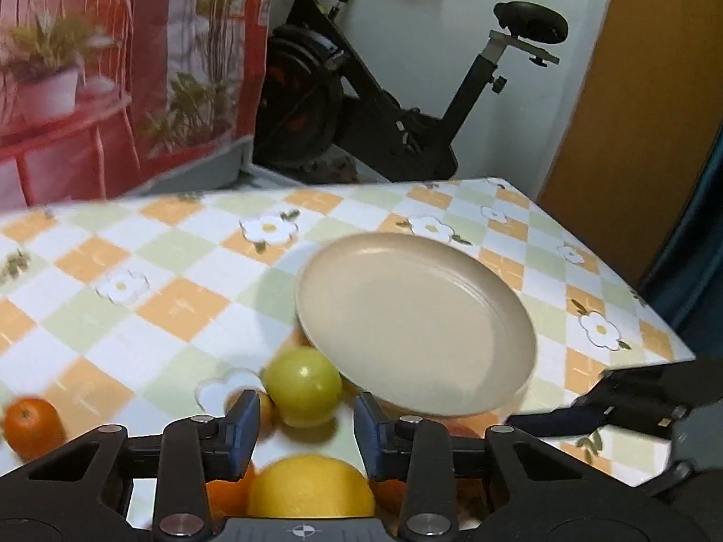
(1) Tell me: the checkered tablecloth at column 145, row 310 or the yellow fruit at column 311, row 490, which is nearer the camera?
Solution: Going with the yellow fruit.
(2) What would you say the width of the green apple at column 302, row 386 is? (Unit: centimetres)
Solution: 4.0 cm
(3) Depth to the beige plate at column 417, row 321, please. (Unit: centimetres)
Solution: Around 32.7 cm.
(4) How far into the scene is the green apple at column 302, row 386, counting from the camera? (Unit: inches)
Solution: It's 9.0 in away.
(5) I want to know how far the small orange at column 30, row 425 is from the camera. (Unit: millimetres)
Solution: Looks like 192 mm.
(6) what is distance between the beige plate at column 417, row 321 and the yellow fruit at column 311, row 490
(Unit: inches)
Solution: 7.5 in
